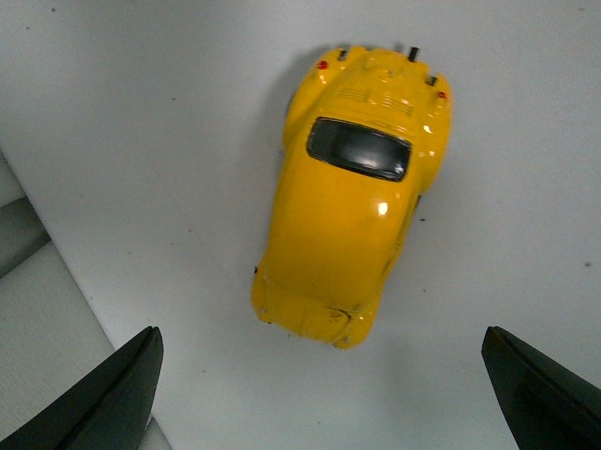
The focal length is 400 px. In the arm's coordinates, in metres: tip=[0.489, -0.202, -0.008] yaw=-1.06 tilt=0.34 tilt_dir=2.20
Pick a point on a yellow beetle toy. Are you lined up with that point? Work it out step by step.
Yellow beetle toy: pixel (350, 200)
Going straight down, the gripper lands at: (330, 290)
Error right in the image ≈ 0.002 m
Error up in the image ≈ 0.028 m
Image right, in the arm's axes = (cos(yaw), sin(yaw)) = (cos(-1.06), sin(-1.06)) = (0.489, -0.872)
Image up, in the arm's axes = (-sin(yaw), cos(yaw)) = (0.872, 0.489)
Move = error right × image right + error up × image up = 0.002 × (0.489, -0.872) + 0.028 × (0.872, 0.489) = (0.025, 0.012) m
Goal = tip + move = (0.489, -0.202) + (0.025, 0.012) = (0.514, -0.190) m
Distance to move = √(0.025² + 0.012²) = 0.028 m
Lined up (within 0.02 m)? 0.028 ≥ 0.02, so no
